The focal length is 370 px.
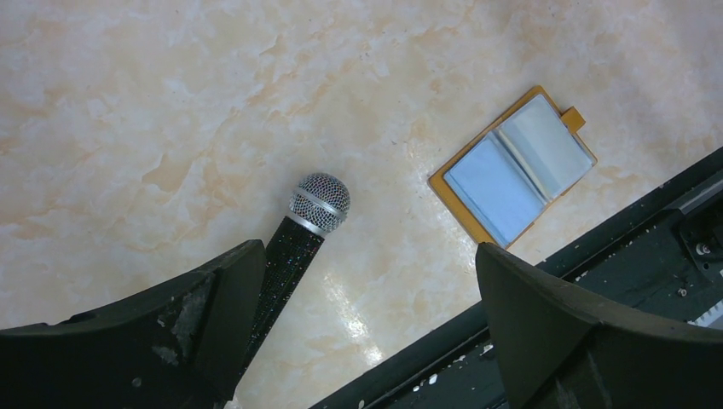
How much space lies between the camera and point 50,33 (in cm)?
30.4

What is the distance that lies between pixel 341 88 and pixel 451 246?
18.5 centimetres

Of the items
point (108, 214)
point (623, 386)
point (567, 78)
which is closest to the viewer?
point (623, 386)

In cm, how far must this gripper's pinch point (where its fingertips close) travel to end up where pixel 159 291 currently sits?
7.8

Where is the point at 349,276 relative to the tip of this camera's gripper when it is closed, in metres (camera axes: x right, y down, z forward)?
(-0.017, 0.047, 0.192)

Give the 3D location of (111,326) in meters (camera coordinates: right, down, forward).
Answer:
(-0.045, 0.021, 0.064)

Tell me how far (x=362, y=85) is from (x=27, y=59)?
0.918 ft

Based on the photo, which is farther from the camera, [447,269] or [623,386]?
[447,269]

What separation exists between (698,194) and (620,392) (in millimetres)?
487

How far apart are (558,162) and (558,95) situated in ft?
0.249

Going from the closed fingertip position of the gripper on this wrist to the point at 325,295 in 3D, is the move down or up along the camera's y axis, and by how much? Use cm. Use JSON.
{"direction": "down", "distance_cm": 6.4}

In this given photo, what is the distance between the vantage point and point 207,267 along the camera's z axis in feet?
0.359

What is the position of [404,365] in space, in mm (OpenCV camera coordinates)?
(35, 155, 352)

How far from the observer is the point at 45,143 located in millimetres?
301

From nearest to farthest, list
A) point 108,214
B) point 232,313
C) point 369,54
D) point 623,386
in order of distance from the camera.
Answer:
1. point 623,386
2. point 232,313
3. point 108,214
4. point 369,54

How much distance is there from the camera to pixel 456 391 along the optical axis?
0.355m

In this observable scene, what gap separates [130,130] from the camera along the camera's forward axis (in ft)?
1.025

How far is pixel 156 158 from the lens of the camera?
1.035 feet

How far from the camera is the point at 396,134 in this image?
354mm

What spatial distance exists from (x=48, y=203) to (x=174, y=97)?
0.133 m

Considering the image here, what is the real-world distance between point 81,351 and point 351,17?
358 millimetres

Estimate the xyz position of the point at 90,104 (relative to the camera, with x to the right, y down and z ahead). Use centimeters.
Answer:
(-23.4, -8.5, 30.8)

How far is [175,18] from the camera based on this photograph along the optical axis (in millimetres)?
322

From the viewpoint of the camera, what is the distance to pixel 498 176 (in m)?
0.361

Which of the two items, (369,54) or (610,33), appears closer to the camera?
(369,54)

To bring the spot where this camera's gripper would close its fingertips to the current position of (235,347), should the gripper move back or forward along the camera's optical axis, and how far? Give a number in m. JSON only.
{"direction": "back", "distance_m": 0.031}

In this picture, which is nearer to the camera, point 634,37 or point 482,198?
point 482,198
